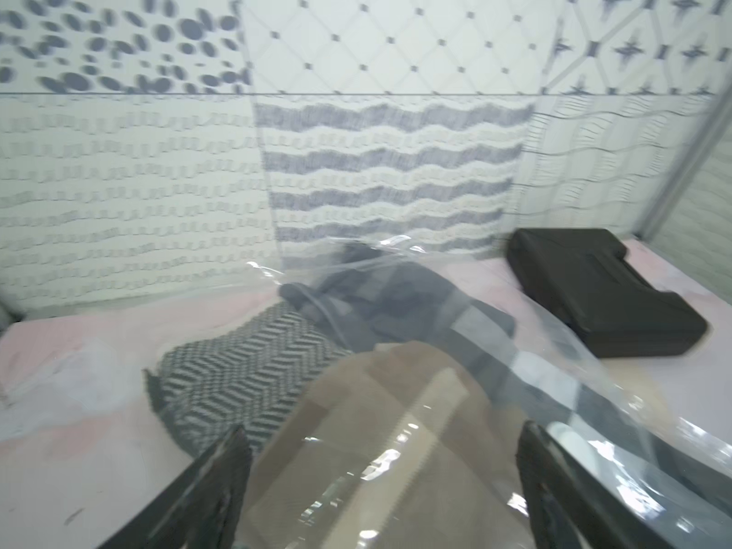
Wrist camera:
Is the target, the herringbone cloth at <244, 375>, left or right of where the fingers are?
Left

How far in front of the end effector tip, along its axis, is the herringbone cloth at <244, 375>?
Roughly 7.5in

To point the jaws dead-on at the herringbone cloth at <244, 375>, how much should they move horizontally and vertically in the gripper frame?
Left 6.0in, then down 6.4in

